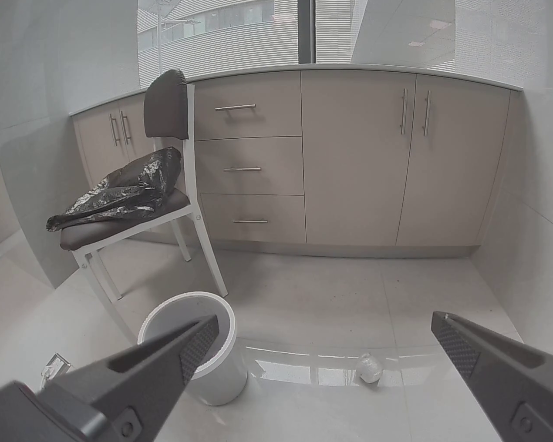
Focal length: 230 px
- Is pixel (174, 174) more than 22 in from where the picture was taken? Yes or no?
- yes
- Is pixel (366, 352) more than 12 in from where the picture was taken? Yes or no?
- yes
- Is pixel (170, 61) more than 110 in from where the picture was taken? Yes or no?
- no
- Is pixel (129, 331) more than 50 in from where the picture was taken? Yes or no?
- no
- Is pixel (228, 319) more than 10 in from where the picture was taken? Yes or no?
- yes
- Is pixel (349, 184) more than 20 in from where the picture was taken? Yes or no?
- yes
